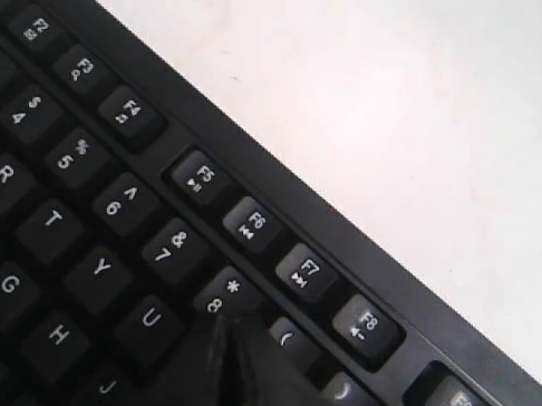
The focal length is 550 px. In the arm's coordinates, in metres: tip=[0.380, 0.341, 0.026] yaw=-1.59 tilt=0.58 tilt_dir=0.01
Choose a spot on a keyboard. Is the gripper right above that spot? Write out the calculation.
Keyboard: pixel (65, 204)
Going straight down, the gripper lands at: (224, 378)
Gap right in the picture ≈ -0.045 m
Gap up in the picture ≈ 0.044 m
Picture right, in the arm's axes = (cos(yaw), sin(yaw)) = (cos(-1.59), sin(-1.59)) = (-0.019, -1.000)
Picture up, in the arm's axes = (-sin(yaw), cos(yaw)) = (1.000, -0.019)
Move = gap right · picture right + gap up · picture up = -0.045 · (-0.019, -1.000) + 0.044 · (1.000, -0.019) = (0.045, 0.044) m
New position = tip + move = (0.380, 0.341) + (0.045, 0.044) = (0.425, 0.385) m
Distance to move = √(0.045² + 0.044²) = 0.063 m
Lined up (within 0.02 m)? 0.063 ≥ 0.02, so no
